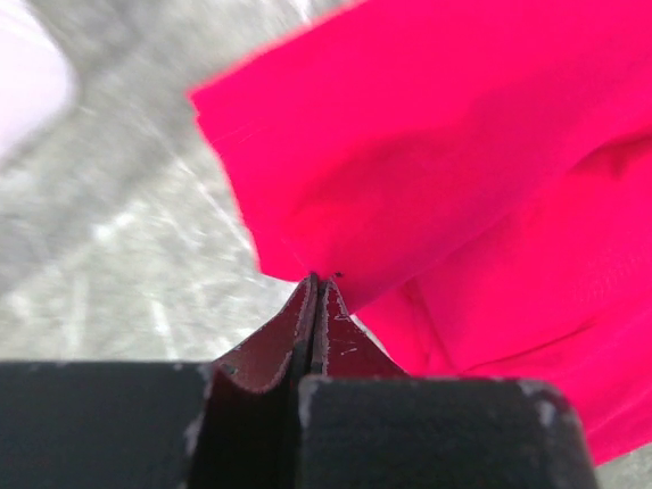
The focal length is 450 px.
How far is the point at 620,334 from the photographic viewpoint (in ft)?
0.66

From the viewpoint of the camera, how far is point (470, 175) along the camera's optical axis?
0.556 feet

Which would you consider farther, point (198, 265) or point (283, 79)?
point (198, 265)

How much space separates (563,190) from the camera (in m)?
0.18

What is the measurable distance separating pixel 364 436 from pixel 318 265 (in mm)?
149

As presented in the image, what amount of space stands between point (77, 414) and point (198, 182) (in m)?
0.18

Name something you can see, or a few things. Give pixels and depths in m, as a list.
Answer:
- cloth (454, 155): 0.171 m

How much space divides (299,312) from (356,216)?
2.94 inches

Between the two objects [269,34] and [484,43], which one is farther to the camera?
[269,34]

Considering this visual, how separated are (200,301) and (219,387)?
0.20 metres

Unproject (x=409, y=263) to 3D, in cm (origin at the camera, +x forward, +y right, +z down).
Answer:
(17.5, 3.3, 0.7)

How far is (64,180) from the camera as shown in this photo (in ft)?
0.70

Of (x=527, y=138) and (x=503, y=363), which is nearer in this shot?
(x=527, y=138)

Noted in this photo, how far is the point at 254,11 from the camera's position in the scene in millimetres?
181

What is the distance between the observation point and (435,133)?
0.570ft

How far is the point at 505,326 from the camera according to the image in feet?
0.66

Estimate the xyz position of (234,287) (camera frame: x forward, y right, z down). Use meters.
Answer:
(0.224, -0.045, 0.021)

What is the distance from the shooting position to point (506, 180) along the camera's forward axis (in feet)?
0.55
